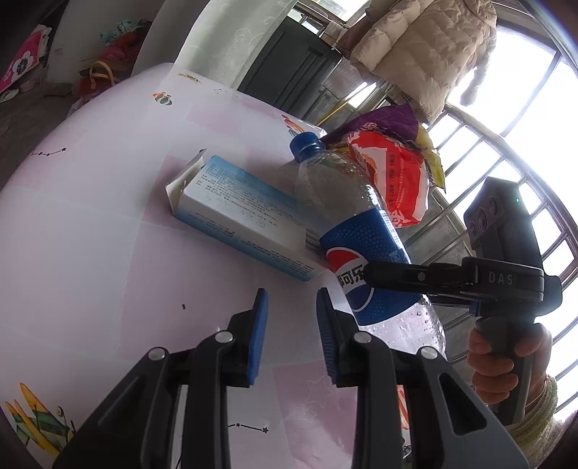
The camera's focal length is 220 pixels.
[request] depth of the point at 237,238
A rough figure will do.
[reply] The distance between the lens and the point at 237,238 is 0.16 meters.
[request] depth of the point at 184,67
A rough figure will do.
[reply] The distance between the lens and the point at 184,67 is 0.52 meters.
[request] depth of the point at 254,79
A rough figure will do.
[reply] The distance between the lens and the point at 254,79 is 0.76 meters.
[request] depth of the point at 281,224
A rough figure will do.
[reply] The distance between the lens and the point at 281,224 is 0.18 meters.
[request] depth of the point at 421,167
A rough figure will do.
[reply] The distance between the lens and the point at 421,167 is 0.23 meters.
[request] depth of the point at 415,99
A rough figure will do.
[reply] The distance between the lens and the point at 415,99 is 0.62 meters.
